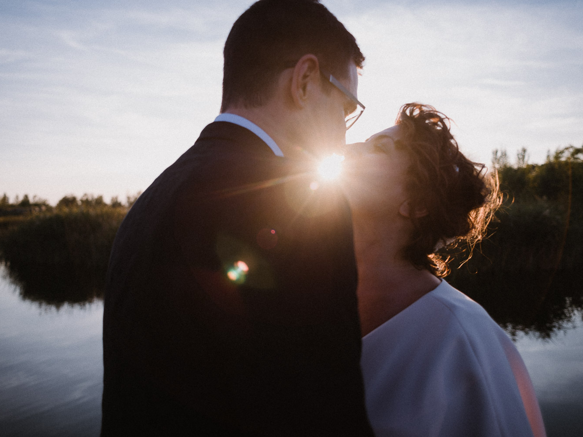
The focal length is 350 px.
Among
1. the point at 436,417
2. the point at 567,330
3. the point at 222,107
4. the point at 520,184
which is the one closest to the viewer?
the point at 222,107

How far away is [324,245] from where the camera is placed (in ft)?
2.78

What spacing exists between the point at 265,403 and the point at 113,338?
20.2 inches

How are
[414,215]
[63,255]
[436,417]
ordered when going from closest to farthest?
[436,417] < [414,215] < [63,255]

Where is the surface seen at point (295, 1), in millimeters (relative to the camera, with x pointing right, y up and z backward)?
(16, 944, -1538)

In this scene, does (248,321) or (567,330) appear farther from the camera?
(567,330)

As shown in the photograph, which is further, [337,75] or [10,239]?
[10,239]

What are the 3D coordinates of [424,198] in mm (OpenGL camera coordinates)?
(1021, 155, -2729)

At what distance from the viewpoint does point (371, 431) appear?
0.85m

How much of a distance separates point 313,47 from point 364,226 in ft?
5.41

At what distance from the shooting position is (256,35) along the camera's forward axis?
4.81 ft

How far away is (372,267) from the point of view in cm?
277

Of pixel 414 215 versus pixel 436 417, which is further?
pixel 414 215

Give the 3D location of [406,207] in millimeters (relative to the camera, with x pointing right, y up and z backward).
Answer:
(905, 90, -2805)

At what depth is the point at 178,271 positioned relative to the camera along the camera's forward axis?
2.87 ft

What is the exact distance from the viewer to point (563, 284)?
12.1 meters

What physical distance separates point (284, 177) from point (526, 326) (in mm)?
10222

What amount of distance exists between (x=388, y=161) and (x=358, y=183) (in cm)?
31

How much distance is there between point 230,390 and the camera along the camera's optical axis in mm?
808

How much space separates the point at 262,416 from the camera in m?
0.79

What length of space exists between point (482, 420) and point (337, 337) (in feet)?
5.36

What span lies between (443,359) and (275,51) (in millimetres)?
1888

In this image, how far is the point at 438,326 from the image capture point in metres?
2.22
